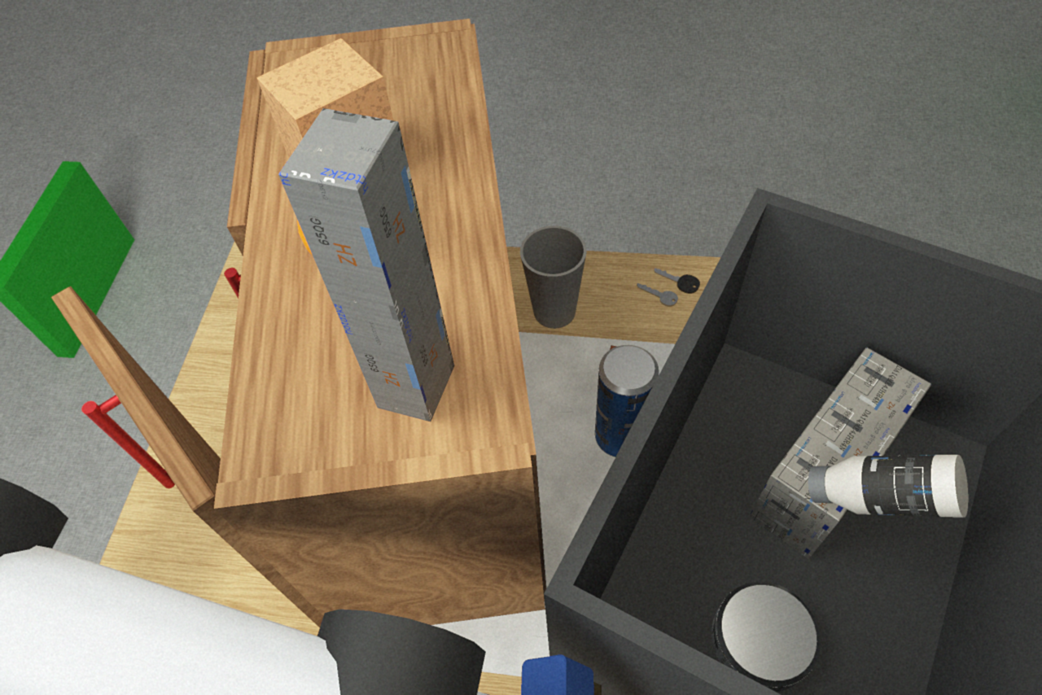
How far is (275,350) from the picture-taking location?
495 millimetres

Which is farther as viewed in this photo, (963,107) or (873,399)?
(963,107)

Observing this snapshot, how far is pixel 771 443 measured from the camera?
30.35 inches

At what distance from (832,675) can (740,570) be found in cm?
11.0

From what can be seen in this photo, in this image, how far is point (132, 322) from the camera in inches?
68.35

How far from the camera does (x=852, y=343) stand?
74.1 centimetres

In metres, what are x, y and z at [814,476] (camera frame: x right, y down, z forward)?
(0.237, 0.104, 0.617)

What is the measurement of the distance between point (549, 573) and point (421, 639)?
1.242 ft

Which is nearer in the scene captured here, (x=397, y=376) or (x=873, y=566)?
(x=397, y=376)

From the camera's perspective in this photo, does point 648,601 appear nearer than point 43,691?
No

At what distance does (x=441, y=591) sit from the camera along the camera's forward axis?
0.612 meters

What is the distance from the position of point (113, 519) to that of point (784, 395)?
128.7cm

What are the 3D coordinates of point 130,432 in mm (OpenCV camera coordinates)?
(-806, 176, 1577)

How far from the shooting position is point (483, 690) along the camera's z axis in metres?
0.661

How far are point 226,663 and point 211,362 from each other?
598mm

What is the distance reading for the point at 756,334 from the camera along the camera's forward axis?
2.629 feet

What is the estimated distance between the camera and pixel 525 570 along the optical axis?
595mm

